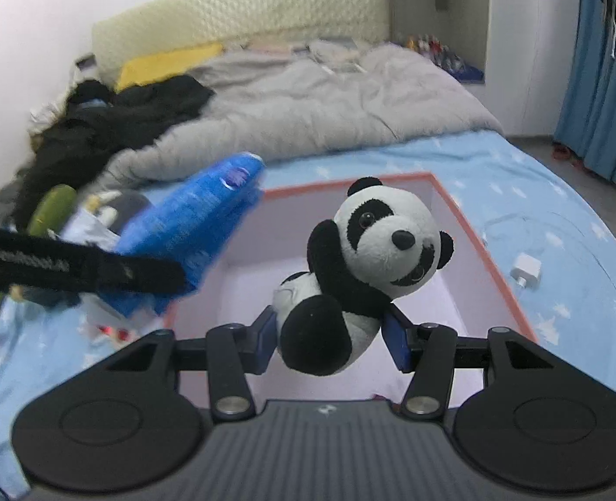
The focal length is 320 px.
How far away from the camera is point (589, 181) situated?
4.560ft

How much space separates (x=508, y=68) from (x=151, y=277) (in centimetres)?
193.5

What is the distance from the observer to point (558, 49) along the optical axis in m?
1.20

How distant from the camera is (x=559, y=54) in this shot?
1.22 meters

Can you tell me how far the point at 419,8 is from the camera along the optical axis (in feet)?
4.71

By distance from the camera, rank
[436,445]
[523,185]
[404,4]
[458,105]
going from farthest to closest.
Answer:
[404,4] → [458,105] → [523,185] → [436,445]

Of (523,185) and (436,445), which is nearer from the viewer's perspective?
(436,445)

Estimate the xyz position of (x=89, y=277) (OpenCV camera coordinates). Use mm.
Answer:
(-89, 12, 110)

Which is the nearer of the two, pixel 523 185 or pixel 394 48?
pixel 523 185

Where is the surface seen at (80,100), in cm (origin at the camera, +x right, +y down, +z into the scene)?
(-136.1, -84.8, 140.6)

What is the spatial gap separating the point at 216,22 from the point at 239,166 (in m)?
1.78

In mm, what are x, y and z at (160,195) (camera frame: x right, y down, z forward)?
(-310, -111, 621)

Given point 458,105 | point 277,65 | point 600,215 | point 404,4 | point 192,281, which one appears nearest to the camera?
point 192,281

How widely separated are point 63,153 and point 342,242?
2.406 ft

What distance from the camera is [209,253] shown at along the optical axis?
201mm

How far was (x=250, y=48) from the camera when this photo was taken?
1512 mm

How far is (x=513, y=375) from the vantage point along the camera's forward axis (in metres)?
0.06

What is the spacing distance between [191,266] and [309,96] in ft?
2.34

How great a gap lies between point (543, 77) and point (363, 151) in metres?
1.66

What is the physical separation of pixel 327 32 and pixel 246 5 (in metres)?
0.48

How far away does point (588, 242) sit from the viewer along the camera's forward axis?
0.40 meters

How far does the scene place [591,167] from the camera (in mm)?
1367

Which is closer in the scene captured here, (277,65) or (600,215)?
(277,65)
